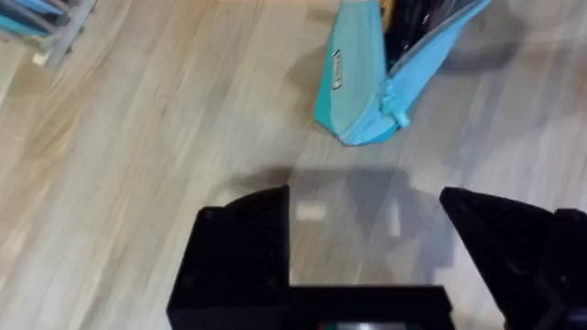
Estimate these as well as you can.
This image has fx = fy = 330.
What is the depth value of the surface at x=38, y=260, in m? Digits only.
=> 0.335
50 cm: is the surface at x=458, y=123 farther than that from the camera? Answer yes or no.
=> no
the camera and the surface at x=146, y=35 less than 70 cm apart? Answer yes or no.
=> yes
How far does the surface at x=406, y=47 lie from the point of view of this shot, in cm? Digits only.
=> 29.0
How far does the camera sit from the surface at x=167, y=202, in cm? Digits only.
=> 33.2
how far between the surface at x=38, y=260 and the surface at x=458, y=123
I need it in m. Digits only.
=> 0.434
